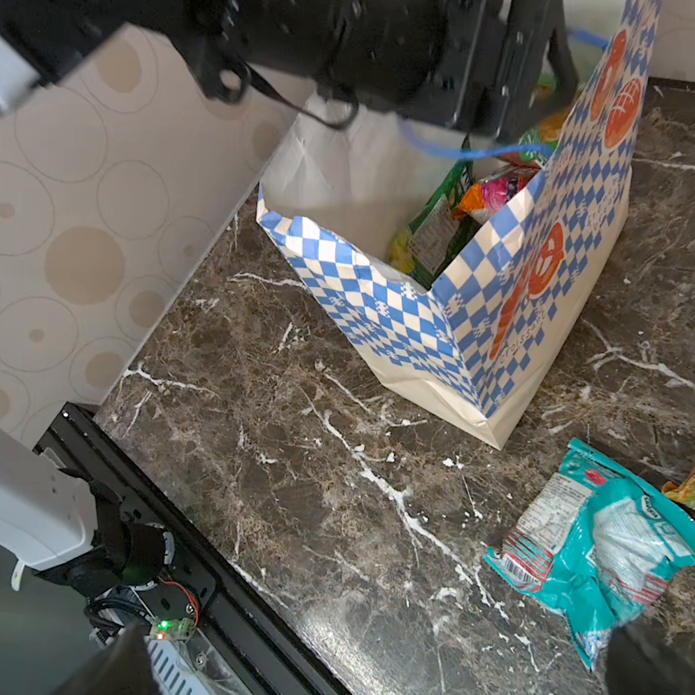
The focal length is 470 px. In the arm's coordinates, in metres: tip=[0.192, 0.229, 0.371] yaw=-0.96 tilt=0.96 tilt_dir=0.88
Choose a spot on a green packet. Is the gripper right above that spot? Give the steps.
Green packet: pixel (600, 542)
Where the gripper would land: (533, 634)
Error right in the image ≈ 0.062 m
Error up in the image ≈ 0.063 m
Image right, in the arm's axes = (cos(yaw), sin(yaw)) = (cos(-0.96), sin(-0.96)) = (0.574, -0.819)
Image up, in the arm's axes = (-sin(yaw), cos(yaw)) = (0.819, 0.574)
Move = error right × image right + error up × image up = 0.062 × (0.574, -0.819) + 0.063 × (0.819, 0.574) = (0.087, -0.015) m
New position = tip + move = (0.192, 0.229) + (0.087, -0.015) = (0.279, 0.214) m
Length of the move = √(0.087² + (-0.015)²) = 0.088 m
Lined up (within 0.02 m)? 0.088 ≥ 0.02, so no
